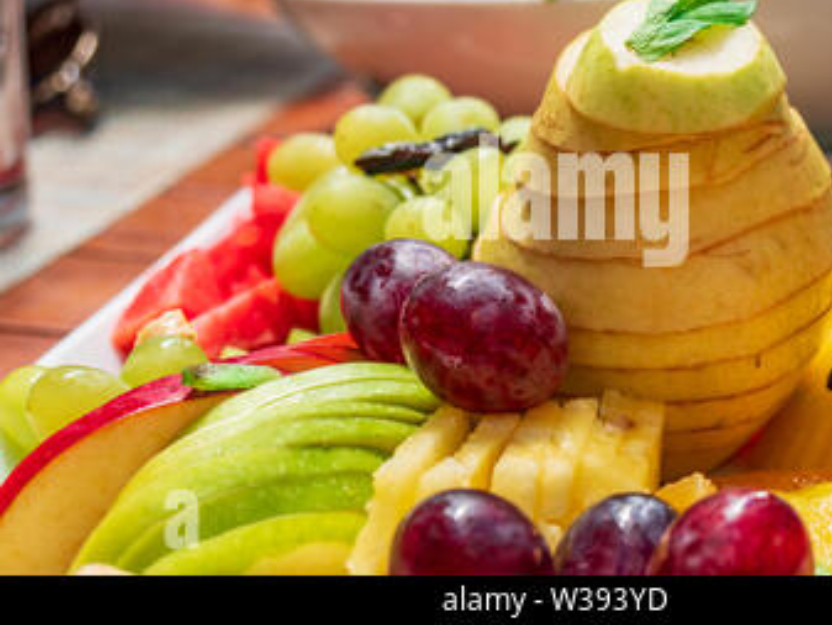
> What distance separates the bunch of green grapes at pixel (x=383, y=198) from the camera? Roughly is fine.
It's roughly 48 centimetres from the lens.
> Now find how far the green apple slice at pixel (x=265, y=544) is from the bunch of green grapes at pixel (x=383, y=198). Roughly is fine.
Close to 12 centimetres.
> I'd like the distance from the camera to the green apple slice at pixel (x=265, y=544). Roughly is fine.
Its depth is about 38 centimetres.
